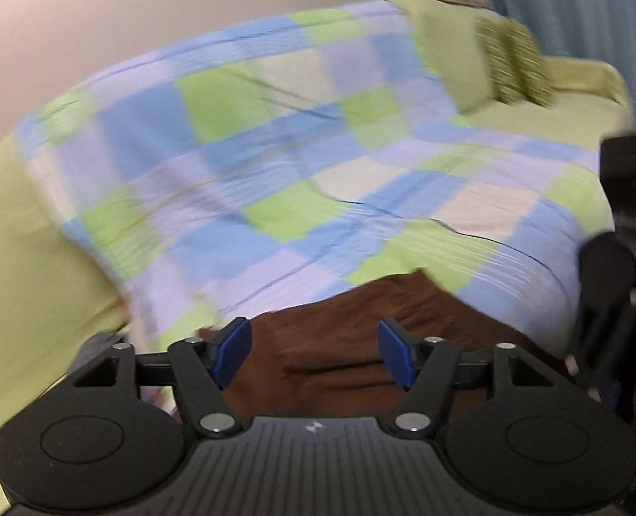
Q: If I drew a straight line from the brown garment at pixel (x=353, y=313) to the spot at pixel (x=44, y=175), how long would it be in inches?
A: ~21.2 in
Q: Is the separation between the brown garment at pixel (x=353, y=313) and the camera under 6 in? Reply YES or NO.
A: NO
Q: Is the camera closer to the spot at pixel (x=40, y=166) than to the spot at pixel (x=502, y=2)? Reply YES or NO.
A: YES
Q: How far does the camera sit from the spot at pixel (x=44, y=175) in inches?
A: ~15.9 in
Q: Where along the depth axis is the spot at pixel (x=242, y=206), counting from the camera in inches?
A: ~23.7 in
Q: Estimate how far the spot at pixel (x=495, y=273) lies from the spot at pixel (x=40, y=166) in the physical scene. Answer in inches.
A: ~27.8 in
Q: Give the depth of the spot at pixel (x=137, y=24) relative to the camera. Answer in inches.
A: ~24.0 in
